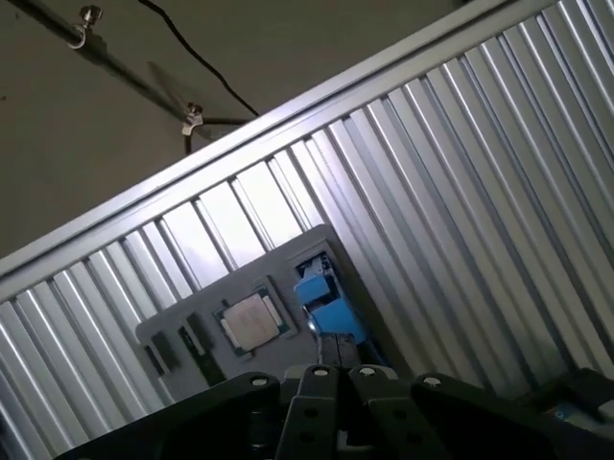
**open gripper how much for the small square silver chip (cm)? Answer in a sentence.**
The true width of the small square silver chip is 4.2 cm.

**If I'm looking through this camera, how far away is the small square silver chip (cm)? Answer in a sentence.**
Measured from the camera, the small square silver chip is 33.4 cm away.

